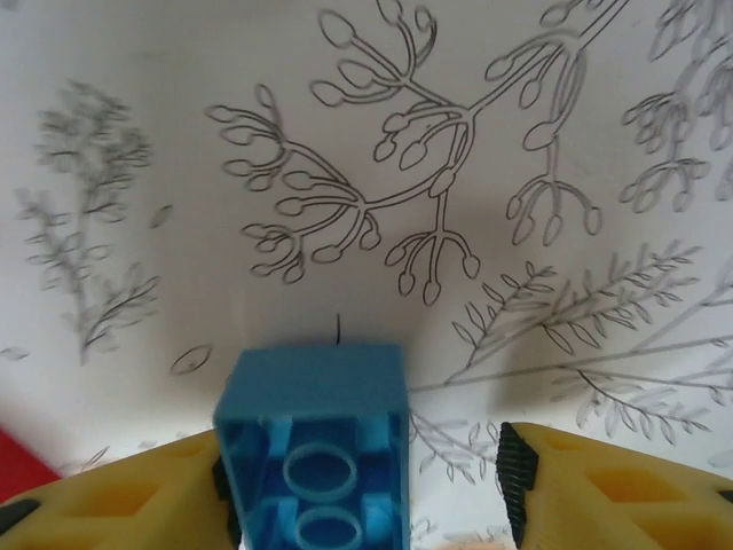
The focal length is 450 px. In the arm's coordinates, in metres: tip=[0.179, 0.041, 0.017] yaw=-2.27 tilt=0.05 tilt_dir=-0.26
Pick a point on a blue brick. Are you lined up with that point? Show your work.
Blue brick: at (312, 458)
Going straight down, the gripper lands at: (375, 445)
Offset right in the picture ≈ -0.011 m
Offset up in the picture ≈ 0.009 m (measured parallel to the ground, though from here the point appears below the landing spot)
Picture right, in the arm's axes = (cos(yaw), sin(yaw)) = (cos(-2.27), sin(-2.27)) = (-0.644, -0.765)
Picture up, in the arm's axes = (-sin(yaw), cos(yaw)) = (0.765, -0.644)
Move = offset right · picture right + offset up · picture up = -0.011 · (-0.644, -0.765) + 0.009 · (0.765, -0.644) = (0.014, 0.003) m
Target = tip + move = (0.179, 0.041) + (0.014, 0.003) = (0.193, 0.044) m
Distance to move = √(0.014² + 0.003²) = 0.014 m
Lined up (within 0.02 m)? 0.014 < 0.02, so yes
